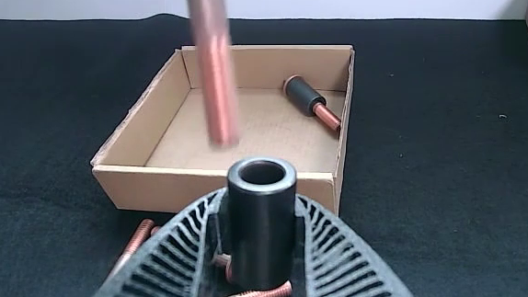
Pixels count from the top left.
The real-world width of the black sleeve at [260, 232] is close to 1.9 centimetres.
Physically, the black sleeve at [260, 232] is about 3.9 centimetres in length.
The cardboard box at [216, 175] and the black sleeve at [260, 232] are 13.6 centimetres apart.
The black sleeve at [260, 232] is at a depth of 11.5 centimetres.
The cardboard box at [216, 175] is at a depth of 24.8 centimetres.
